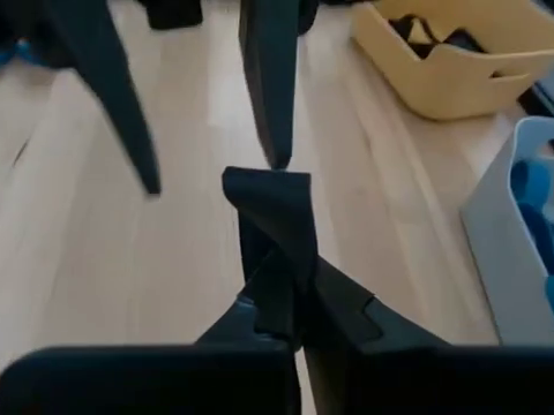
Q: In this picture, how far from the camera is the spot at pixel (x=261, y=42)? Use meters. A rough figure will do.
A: Around 0.10 m.
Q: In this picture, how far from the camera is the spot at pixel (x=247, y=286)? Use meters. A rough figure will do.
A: Around 0.08 m.
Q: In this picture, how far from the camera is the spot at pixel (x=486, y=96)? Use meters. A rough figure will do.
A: Around 0.36 m.
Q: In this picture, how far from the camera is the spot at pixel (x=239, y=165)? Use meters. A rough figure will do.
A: Around 0.31 m.
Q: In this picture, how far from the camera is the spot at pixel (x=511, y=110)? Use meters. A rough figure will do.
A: Around 0.41 m.
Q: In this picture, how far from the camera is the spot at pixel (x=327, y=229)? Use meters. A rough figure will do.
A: Around 0.28 m.
